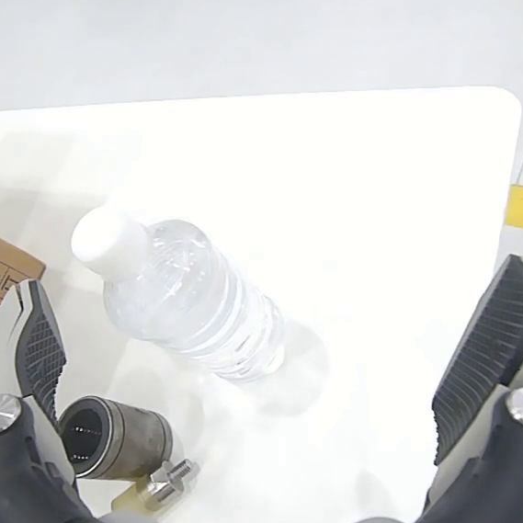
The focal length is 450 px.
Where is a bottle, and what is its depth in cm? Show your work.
Location: (172, 289)
Edge pixels: (157, 343), (205, 235)
Apparent span = √((205 - 157)² + (343 - 235)²) = 118 px
True span ≈ 6.3 cm
Distance = focal length × true span / apparent span = 450 × 6.3 / 118 = 24.0 cm
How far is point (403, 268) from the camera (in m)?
0.318
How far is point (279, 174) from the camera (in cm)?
40.5
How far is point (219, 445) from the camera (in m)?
0.320
